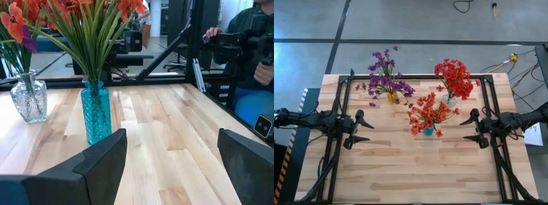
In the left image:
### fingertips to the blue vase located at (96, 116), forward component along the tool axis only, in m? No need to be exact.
0.24 m

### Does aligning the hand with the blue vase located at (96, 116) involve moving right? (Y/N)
N

